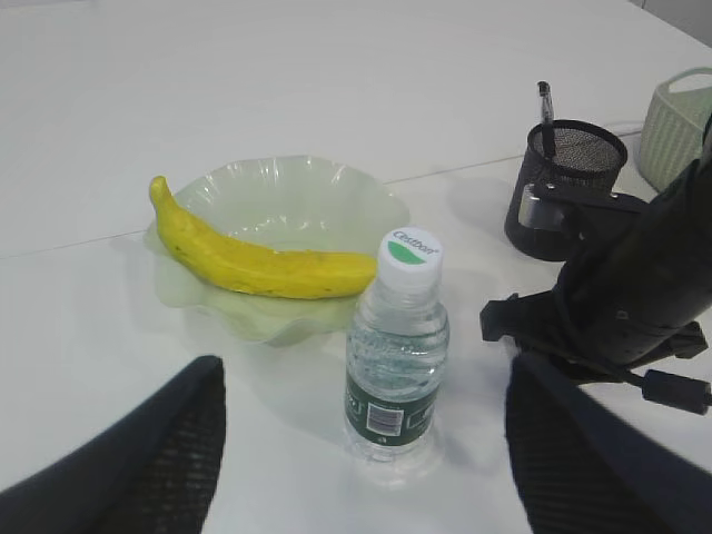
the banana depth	45.3cm
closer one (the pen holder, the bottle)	the bottle
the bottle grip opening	5.5cm
